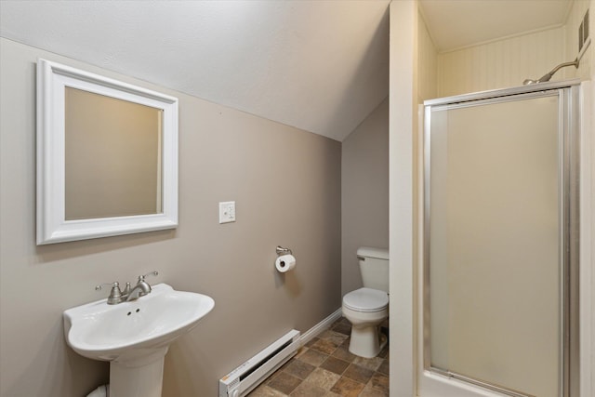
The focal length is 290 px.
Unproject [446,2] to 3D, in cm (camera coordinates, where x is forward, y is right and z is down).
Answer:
(180, 93, -122)

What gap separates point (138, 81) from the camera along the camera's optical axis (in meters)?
1.34

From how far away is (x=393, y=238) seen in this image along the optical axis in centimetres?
173

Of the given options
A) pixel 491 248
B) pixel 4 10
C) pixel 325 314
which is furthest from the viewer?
pixel 325 314

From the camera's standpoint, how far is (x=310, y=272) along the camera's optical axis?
2588mm

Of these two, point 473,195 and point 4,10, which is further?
point 473,195

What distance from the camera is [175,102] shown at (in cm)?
144

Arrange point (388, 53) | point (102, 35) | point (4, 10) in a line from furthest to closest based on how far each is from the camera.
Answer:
point (388, 53)
point (102, 35)
point (4, 10)

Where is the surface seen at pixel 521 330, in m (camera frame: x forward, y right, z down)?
(1.56, 1.21, 0.71)

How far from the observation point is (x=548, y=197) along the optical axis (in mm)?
1499

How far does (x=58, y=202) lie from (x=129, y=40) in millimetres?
709

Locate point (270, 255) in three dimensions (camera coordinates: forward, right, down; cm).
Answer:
(213, -20, 42)

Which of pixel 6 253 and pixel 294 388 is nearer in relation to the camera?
pixel 6 253

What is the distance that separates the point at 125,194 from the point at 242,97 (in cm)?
88

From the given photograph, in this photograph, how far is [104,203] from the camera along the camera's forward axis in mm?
1219

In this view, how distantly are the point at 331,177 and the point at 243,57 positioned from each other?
153 centimetres

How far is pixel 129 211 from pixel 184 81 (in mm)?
702

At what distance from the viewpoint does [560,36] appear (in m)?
2.04

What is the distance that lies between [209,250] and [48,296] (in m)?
0.73

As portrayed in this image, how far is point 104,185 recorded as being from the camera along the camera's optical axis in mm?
1223

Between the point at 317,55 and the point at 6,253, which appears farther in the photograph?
the point at 317,55

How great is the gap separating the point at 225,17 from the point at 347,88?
3.98 ft

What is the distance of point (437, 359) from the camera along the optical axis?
1756mm
